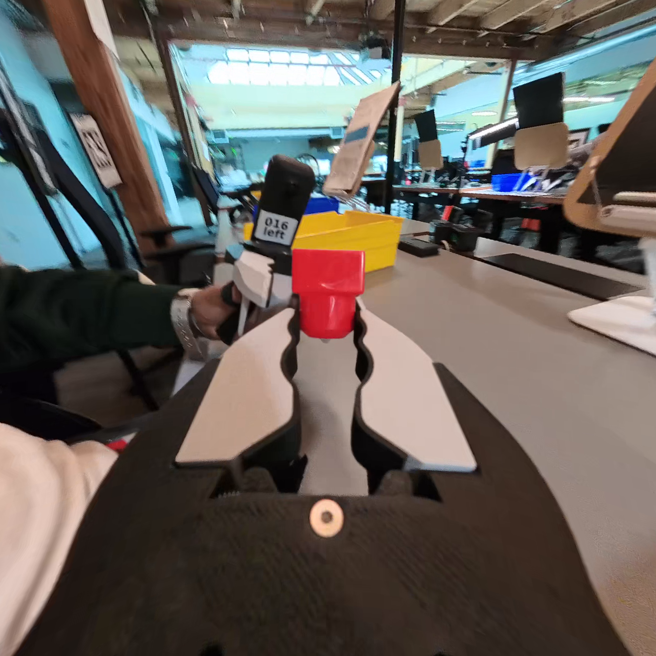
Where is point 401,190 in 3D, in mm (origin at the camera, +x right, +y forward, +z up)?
(795, 2957, 1474)

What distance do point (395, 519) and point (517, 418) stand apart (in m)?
0.250

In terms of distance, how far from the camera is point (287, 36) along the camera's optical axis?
4.659 meters

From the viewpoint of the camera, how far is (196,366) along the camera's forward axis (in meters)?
0.334

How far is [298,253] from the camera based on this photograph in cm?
11.8

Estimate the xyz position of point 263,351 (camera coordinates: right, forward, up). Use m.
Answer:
(-0.023, 0.099, -0.008)

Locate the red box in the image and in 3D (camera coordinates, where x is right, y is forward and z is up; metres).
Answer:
(328, 276), at (0.000, 0.117, 0.022)

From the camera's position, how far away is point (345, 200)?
4.252 feet

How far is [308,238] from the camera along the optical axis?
471mm

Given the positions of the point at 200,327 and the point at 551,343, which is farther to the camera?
the point at 551,343

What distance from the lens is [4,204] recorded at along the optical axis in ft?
9.999

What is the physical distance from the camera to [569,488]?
7.42 inches

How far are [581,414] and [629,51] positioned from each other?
8.548 m

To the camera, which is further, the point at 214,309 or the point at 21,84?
the point at 21,84

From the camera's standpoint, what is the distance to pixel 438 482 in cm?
6.1

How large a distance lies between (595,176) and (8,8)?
6503mm

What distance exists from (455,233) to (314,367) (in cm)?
58.8

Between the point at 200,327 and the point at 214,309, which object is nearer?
the point at 214,309
